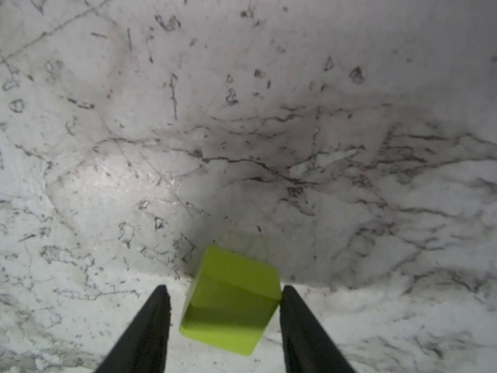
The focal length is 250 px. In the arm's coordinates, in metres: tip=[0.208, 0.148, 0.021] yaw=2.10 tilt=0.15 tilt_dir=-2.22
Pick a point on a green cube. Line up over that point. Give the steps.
Green cube: at (231, 300)
Spot straight below the gripper: (223, 302)
Gap right in the image ~ 0.003 m
Gap up in the image ~ 0.005 m
Image right, in the arm's axes = (cos(yaw), sin(yaw)) = (cos(2.10), sin(2.10)) = (-0.505, 0.863)
Image up, in the arm's axes = (-sin(yaw), cos(yaw)) = (-0.863, -0.505)
Move = gap right * image right + gap up * image up = 0.003 * (-0.505, 0.863) + 0.005 * (-0.863, -0.505) = (-0.006, 0.000) m
New position = tip + move = (0.208, 0.148) + (-0.006, 0.000) = (0.202, 0.148) m
Distance to move = sqrt((-0.006)**2 + 0.000**2) = 0.006 m
Lined up before the move (within 0.02 m)? 0.006 < 0.02, so yes
